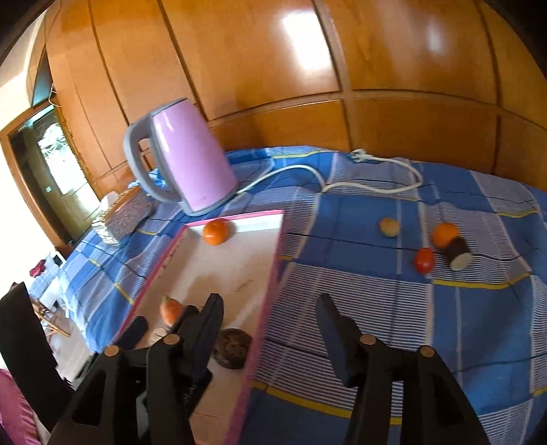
Who's closer to the camera, the spot at pixel (189, 242) or the spot at pixel (227, 310)?
The spot at pixel (227, 310)
Estimate the true distance between the spot at pixel (446, 219) and the spot at pixel (138, 328). [centimeters]
41.7 cm
Can you tell how far the spot at pixel (317, 283) is from the camera? [centimeters]
23.2 cm
Check: the spot at pixel (355, 133) nearer than 60 cm to camera? True or false?
True
Is the spot at pixel (446, 219) out past 17 cm from the camera? True or false?
True
Estimate the distance from the camera to the spot at pixel (291, 269). [centimeters]
25.8 cm
Give me the range from the camera to the spot at pixel (138, 328). [centimeters]
15.7 cm
